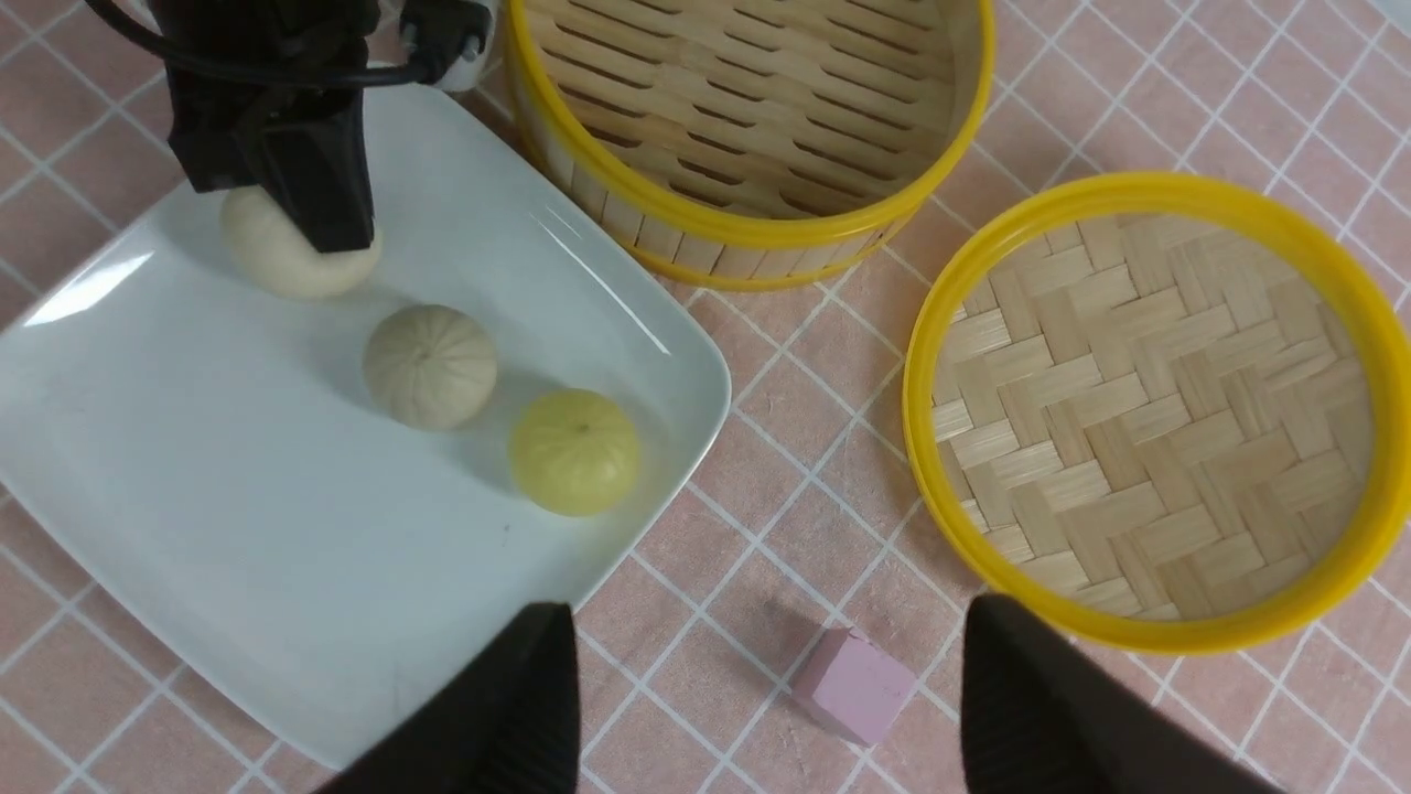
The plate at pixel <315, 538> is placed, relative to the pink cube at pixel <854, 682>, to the left in this shot.
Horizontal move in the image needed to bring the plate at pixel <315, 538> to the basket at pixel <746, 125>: right.
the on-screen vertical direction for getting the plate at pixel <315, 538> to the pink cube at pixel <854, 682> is down
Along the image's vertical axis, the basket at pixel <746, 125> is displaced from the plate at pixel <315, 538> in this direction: up.
